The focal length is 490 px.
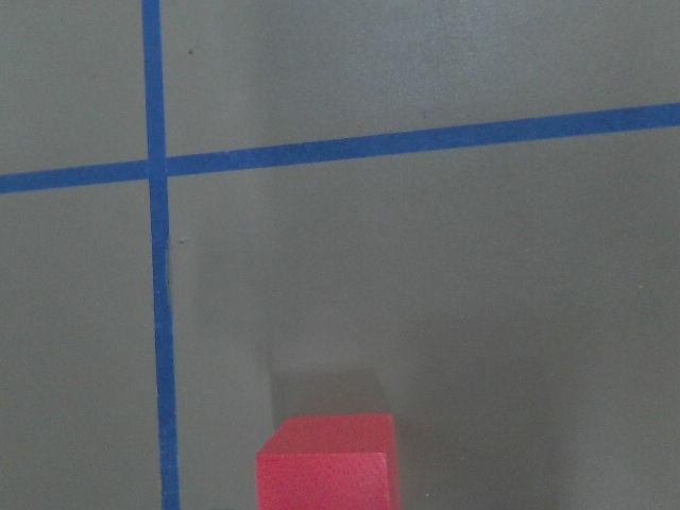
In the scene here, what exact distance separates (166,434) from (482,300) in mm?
174

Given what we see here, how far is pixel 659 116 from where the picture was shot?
224 mm

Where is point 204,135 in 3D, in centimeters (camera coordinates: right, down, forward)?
(-7.0, -6.1, 25.4)

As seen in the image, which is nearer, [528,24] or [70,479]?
[528,24]

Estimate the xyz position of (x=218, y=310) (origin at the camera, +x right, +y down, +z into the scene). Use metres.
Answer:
(-0.062, 0.030, 0.251)

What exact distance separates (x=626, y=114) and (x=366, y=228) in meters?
0.13

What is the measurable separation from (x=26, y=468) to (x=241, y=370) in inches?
5.27

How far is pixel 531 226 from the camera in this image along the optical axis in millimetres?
231

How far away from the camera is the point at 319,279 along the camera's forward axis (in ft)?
0.80

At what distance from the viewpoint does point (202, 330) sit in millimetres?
252

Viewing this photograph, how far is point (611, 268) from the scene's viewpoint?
0.741ft

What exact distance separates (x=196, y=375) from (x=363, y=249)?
10.8cm

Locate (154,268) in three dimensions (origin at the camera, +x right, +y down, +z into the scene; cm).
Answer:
(-9.7, 0.8, 25.6)

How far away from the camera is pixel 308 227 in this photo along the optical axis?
0.24m

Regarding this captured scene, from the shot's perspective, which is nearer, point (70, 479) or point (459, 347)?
point (459, 347)

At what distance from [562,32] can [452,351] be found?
16.0cm

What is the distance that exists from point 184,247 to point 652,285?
0.23 metres

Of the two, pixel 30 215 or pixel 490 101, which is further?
pixel 30 215

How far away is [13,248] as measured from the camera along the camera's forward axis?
0.27 metres

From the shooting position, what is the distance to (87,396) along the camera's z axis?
0.852 ft

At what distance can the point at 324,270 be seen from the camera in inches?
9.61
